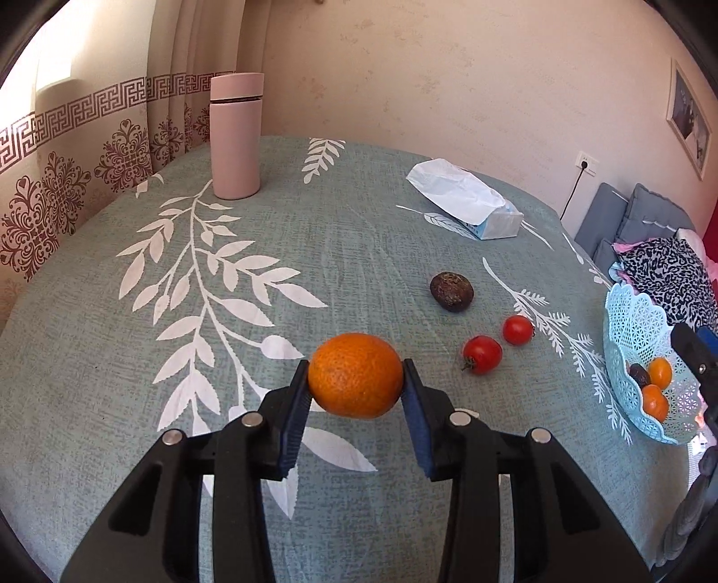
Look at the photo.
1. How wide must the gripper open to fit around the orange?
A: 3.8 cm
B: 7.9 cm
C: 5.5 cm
A
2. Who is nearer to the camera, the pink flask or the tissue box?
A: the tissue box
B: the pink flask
B
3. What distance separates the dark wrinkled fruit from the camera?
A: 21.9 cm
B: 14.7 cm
A
